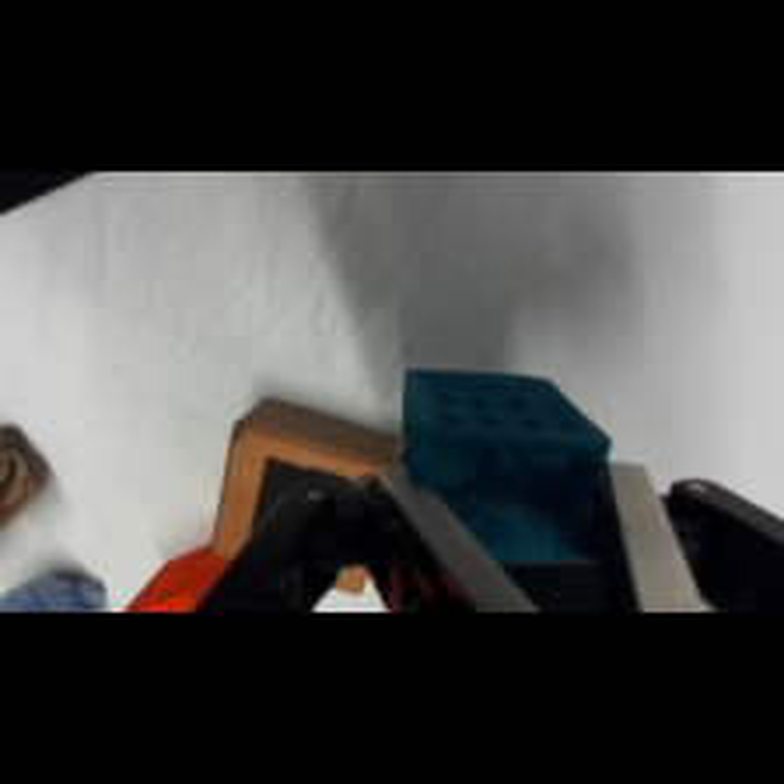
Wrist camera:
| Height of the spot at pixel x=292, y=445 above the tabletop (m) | 0.037 |
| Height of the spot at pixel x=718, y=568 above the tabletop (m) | 0.137 |
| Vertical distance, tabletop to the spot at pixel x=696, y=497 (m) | 0.129 |
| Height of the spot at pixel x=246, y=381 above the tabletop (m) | 0.000 |
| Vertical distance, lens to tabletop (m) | 0.228 |
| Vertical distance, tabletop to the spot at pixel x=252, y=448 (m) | 0.037 |
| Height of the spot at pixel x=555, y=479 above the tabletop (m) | 0.125 |
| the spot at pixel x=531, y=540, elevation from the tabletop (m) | 0.127 |
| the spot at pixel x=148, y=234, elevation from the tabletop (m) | 0.000 |
